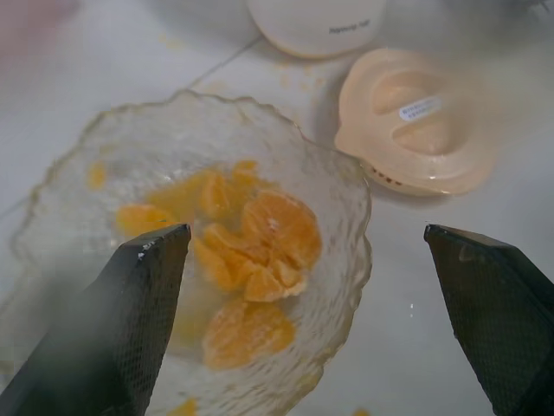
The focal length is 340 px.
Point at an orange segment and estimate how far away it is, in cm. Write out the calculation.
Position in the image: (135, 218)
Opposite edges: (116, 225), (163, 210)
Apparent size = sqrt((163 - 116)^2 + (225 - 210)^2) = 49 px
Actual size: about 2.9 cm
Depth = focal length * actual size / apparent size = 340 * 2.9 / 49 = 20.1 cm
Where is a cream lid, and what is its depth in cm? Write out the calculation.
Position in the image: (410, 119)
Opposite edges: (345, 82), (491, 167)
Apparent size = sqrt((491 - 345)^2 + (167 - 82)^2) = 169 px
Actual size: about 12.6 cm
Depth = focal length * actual size / apparent size = 340 * 12.6 / 169 = 25.3 cm
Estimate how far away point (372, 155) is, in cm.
24.4
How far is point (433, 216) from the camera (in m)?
0.241
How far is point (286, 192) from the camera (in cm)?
23.0
